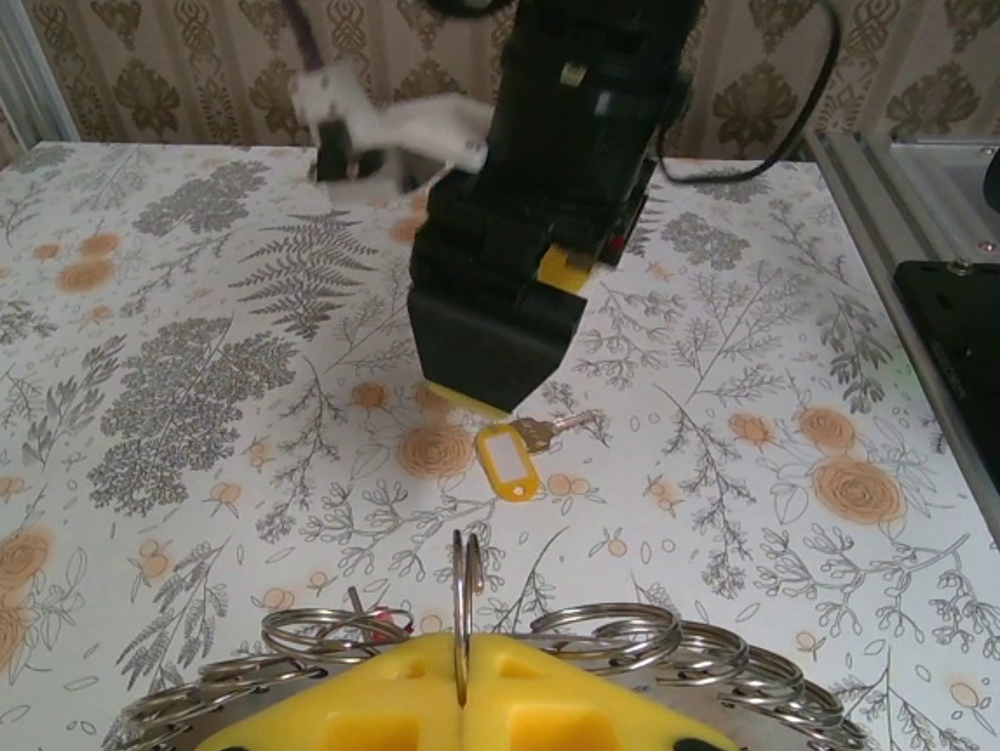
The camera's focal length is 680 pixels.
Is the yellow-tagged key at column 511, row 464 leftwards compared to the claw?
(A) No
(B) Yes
A
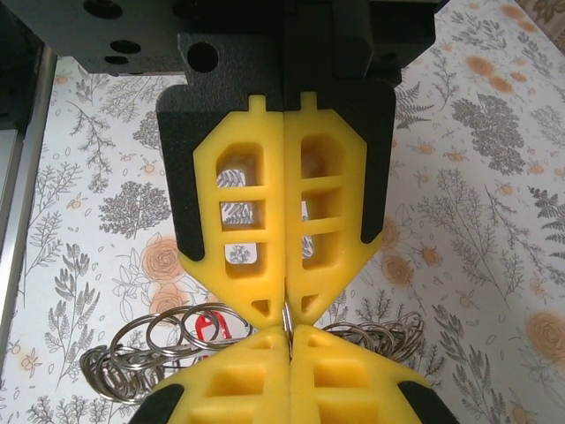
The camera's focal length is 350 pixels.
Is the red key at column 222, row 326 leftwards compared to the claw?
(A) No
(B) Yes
B
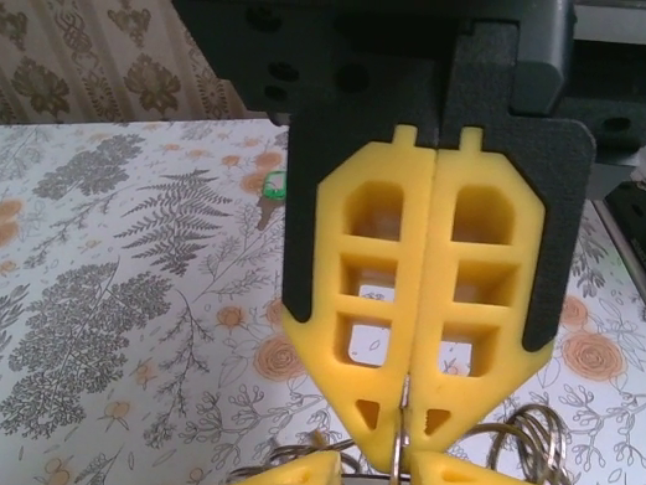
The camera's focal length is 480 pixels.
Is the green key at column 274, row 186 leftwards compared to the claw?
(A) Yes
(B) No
A
